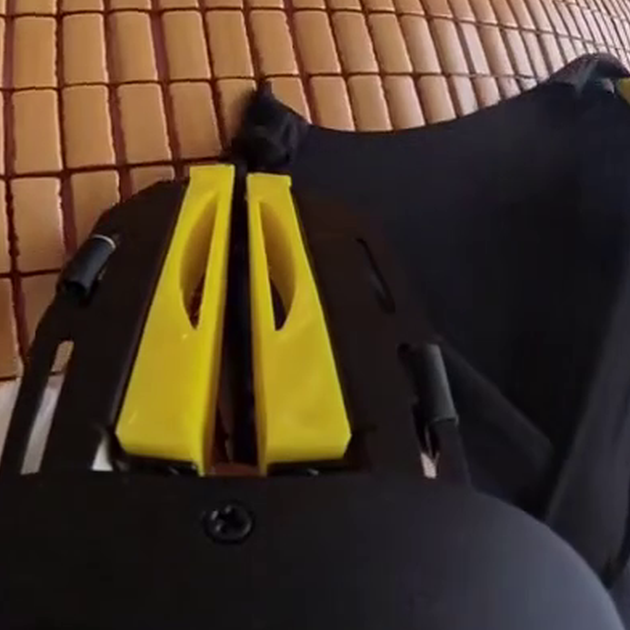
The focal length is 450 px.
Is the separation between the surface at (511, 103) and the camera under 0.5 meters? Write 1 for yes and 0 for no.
1
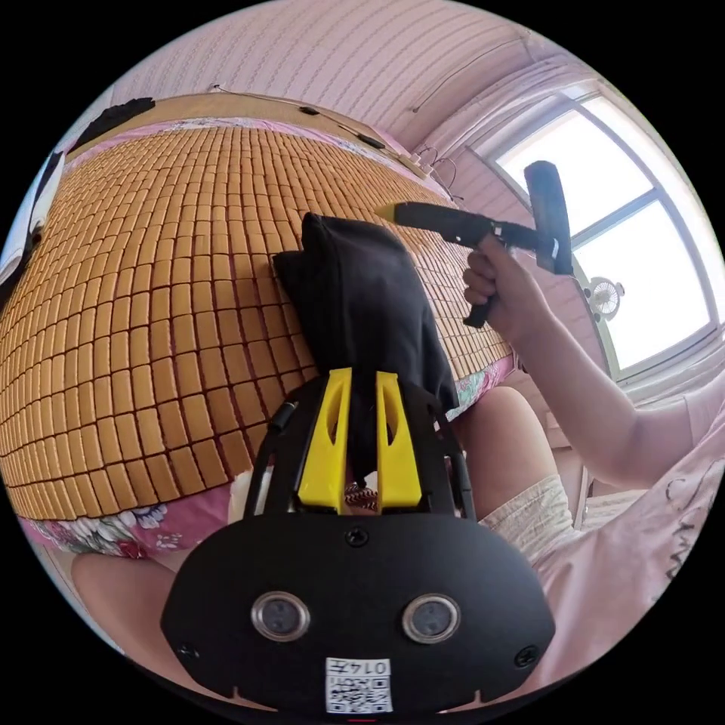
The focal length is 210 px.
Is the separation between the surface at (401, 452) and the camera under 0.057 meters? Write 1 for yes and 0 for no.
0
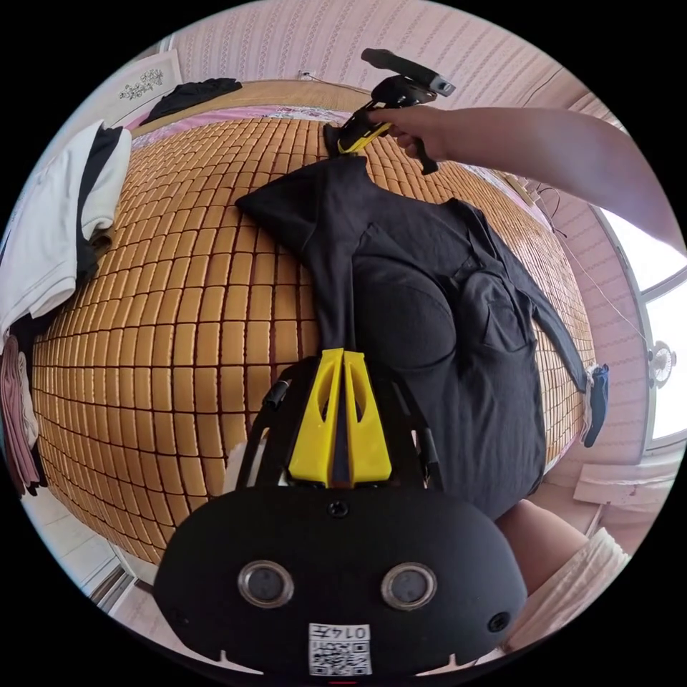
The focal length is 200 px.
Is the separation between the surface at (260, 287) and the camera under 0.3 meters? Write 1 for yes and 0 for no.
1
